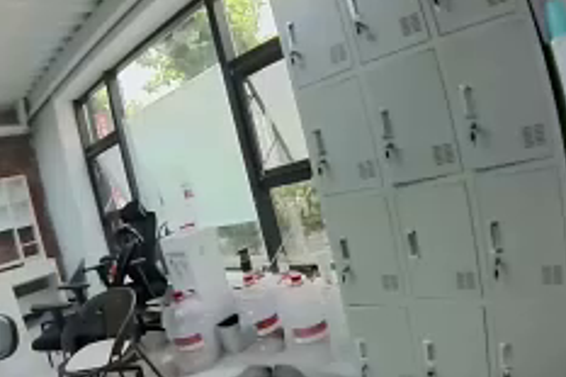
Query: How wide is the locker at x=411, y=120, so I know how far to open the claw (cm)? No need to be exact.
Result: 27cm.
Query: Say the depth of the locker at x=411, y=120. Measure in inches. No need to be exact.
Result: 47in.
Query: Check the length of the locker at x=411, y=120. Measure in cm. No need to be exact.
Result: 41cm.
